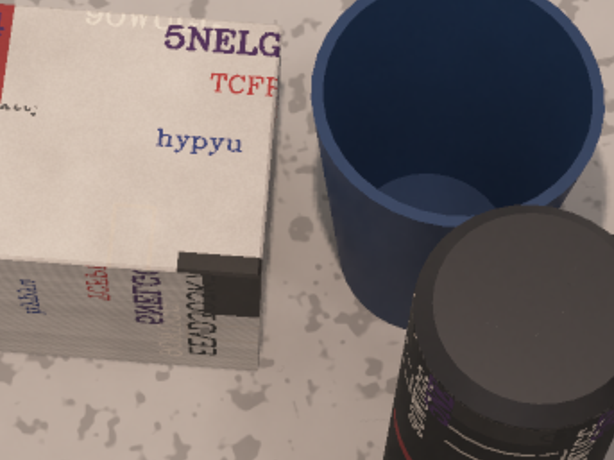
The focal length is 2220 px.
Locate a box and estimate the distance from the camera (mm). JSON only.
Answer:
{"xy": [42, 179], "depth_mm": 567}

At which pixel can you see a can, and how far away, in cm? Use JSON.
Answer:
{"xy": [509, 392], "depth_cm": 47.1}

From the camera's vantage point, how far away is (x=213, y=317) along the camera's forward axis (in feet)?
1.910

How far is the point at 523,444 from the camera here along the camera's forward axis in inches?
18.94

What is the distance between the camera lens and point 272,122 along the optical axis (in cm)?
57.6

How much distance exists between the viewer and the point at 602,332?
477 mm

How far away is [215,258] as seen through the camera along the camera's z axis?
55.9 centimetres
